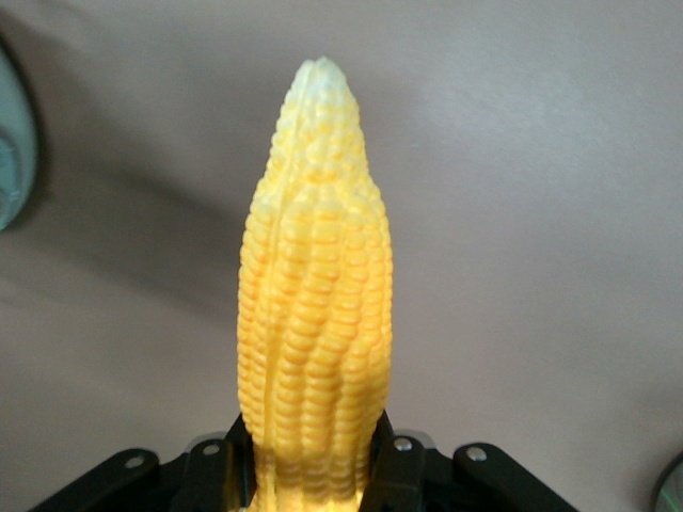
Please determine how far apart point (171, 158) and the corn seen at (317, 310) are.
approx. 327 mm

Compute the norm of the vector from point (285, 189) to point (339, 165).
approx. 14 mm

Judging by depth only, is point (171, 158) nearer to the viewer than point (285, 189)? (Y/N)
N

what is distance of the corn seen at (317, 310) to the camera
approx. 98 mm

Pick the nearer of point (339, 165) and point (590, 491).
point (339, 165)

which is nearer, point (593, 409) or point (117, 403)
point (593, 409)

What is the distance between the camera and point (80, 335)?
approx. 459 mm

